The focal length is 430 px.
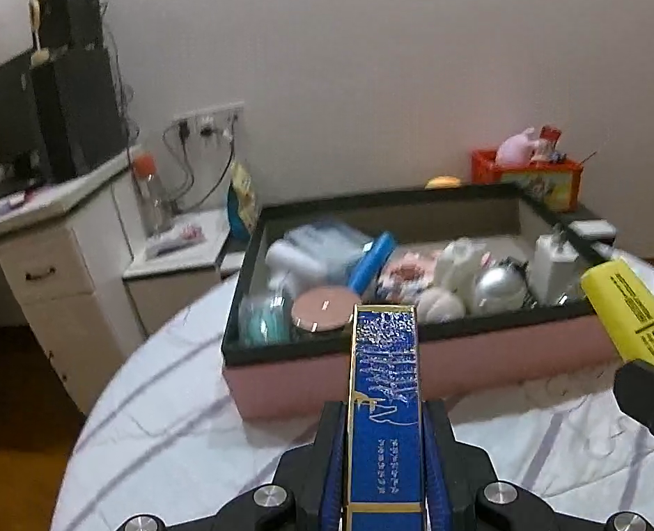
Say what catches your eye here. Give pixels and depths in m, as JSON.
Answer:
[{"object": "striped sheet", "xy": [167, 422], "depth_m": 0.260}]

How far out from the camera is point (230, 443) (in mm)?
242

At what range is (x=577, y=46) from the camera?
1150mm

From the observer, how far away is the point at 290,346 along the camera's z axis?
0.776 ft

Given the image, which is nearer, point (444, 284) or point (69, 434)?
point (444, 284)

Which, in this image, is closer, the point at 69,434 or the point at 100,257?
the point at 100,257

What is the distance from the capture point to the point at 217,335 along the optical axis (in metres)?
0.342

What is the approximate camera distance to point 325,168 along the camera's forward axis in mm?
1386

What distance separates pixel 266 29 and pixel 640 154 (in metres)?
1.434

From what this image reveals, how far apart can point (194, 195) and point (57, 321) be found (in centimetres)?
61.9

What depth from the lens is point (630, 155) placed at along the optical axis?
4.327ft

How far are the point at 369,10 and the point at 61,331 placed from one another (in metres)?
1.282

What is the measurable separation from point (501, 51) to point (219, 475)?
1.406 meters

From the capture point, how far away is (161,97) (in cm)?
125.9

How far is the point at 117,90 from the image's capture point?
1226 millimetres

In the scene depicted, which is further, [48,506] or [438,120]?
[438,120]

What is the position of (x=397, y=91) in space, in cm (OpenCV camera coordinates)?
(20.8, -55.1, 126.2)

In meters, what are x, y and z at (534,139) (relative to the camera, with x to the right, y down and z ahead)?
(0.632, -0.407, 1.186)
